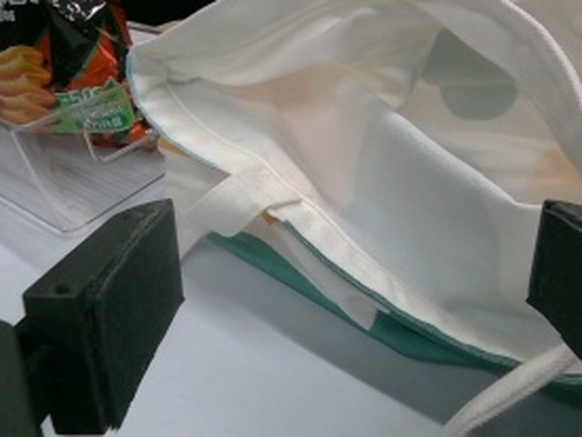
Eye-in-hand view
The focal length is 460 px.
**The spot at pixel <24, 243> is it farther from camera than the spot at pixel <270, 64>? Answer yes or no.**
yes

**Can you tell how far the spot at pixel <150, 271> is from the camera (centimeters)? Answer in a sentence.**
From the viewpoint of this photo, the spot at pixel <150, 271> is 8.7 cm away.

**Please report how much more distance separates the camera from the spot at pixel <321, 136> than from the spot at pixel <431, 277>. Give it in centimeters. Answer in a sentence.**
Along the optical axis, the spot at pixel <321, 136> lies beyond the spot at pixel <431, 277> by 5.9 cm.

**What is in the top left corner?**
It is a dark snack packet with orange and green on it.

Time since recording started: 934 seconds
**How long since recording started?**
It has been 934 seconds since recording started.

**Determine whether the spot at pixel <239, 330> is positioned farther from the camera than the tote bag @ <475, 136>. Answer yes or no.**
no

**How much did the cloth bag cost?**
Can't tell from the photo.

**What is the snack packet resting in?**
The snack packet is in a clear plastic holder.

